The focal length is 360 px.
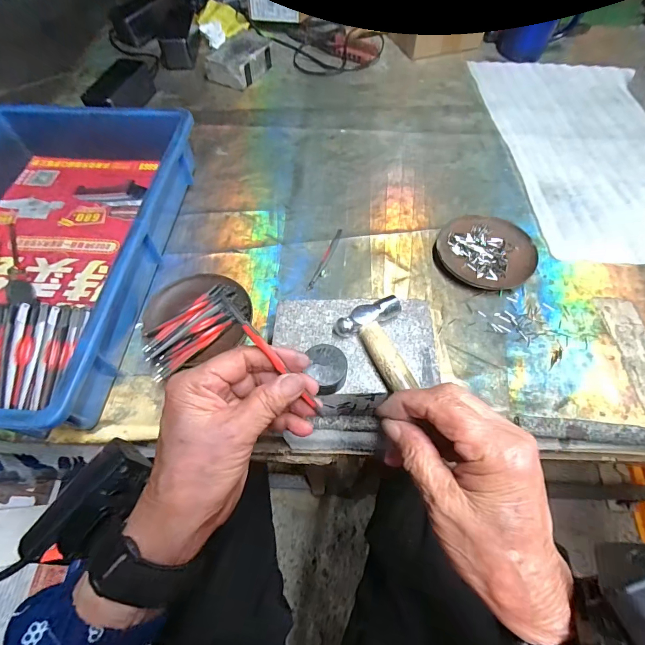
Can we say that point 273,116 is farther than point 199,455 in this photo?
Yes

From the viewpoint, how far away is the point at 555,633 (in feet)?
0.53

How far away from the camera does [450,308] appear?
414mm

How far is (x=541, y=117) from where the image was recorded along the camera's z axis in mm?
600

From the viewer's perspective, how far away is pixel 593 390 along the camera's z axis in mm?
363

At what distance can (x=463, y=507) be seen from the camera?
0.18m

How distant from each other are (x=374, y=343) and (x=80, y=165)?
0.53 m

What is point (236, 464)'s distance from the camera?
202 millimetres

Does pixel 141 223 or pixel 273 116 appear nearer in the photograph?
pixel 141 223

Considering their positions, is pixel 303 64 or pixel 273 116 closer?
pixel 273 116

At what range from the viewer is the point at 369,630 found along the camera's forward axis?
1.133 ft

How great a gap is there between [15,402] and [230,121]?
0.51 m

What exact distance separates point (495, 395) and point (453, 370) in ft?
0.15

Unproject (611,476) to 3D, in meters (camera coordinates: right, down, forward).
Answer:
(0.665, 0.354, 0.830)

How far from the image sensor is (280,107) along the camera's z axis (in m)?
0.62

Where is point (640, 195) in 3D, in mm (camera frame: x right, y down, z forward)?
(438, -175, 498)

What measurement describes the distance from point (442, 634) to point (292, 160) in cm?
58.8

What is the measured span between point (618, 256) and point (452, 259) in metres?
0.21

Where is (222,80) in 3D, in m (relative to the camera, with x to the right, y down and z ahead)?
(-0.179, -0.435, 0.648)

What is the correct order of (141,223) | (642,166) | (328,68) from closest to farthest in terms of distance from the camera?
(141,223), (642,166), (328,68)

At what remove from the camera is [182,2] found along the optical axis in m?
0.70

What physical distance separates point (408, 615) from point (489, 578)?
21.6 cm

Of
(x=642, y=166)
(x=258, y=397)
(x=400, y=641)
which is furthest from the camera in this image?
(x=642, y=166)
